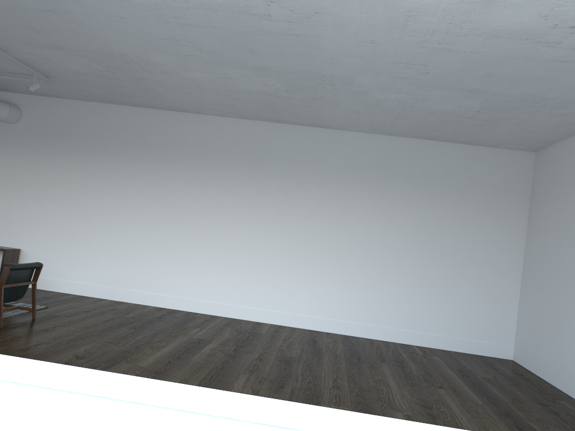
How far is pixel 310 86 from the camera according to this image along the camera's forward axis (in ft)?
19.6

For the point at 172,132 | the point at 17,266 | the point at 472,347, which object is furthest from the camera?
the point at 172,132

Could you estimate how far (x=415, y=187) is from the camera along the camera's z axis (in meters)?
7.87

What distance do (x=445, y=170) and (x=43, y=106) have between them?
6.74 m

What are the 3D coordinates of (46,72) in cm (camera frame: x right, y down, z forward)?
(-336, -199, 694)

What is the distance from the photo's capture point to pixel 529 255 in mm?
7487

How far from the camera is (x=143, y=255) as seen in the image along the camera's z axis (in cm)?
816

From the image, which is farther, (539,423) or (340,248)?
(340,248)

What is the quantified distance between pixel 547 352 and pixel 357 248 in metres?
2.96

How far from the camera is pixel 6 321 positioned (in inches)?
227

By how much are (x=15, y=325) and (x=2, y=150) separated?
409cm

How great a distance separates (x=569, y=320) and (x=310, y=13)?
15.7ft

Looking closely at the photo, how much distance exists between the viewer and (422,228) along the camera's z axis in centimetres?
782

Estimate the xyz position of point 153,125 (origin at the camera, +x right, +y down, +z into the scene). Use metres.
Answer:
(-2.24, -1.50, 8.28)

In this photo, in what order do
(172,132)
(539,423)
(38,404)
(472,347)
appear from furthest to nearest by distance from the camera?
(172,132)
(472,347)
(539,423)
(38,404)

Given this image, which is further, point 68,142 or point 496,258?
point 68,142

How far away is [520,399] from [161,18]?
5322 millimetres

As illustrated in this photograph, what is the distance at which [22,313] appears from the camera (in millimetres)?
6263

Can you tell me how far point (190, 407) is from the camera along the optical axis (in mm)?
2171

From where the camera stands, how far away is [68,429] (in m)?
2.51

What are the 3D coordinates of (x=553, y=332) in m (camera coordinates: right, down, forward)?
(3.42, 1.50, 6.39)

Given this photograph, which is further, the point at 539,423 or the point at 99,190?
the point at 99,190

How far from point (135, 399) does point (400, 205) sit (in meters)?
6.27
